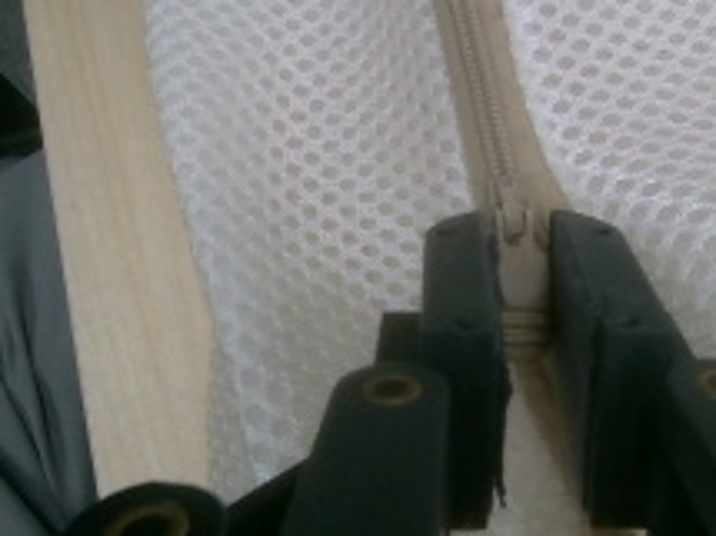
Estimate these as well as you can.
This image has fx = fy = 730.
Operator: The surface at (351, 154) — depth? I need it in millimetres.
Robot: 137 millimetres
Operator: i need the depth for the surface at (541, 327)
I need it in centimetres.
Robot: 9.5 centimetres
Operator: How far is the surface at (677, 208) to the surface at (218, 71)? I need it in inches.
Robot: 3.7 inches
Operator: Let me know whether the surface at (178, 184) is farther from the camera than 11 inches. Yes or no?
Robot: no
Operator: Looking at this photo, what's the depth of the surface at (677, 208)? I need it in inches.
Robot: 5.0 inches
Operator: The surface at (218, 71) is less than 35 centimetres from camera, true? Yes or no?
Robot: yes
